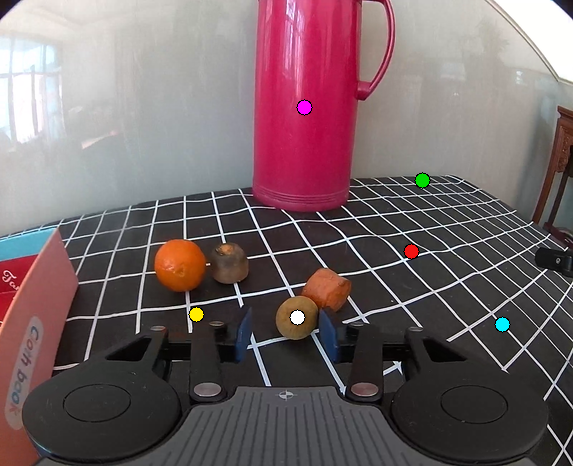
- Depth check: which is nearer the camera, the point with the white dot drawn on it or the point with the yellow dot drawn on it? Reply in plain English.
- The point with the white dot drawn on it is nearer.
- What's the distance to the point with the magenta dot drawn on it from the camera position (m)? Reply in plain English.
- 0.26 m.
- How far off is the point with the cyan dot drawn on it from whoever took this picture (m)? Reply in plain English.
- Roughly 0.17 m.
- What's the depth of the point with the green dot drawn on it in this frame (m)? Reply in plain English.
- Roughly 0.47 m from the viewpoint.
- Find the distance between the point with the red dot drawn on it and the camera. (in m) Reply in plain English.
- Looks like 0.26 m.
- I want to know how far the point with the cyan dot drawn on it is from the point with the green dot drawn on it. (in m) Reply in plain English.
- approx 0.37 m
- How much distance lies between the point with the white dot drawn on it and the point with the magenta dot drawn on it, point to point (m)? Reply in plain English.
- Close to 0.22 m.
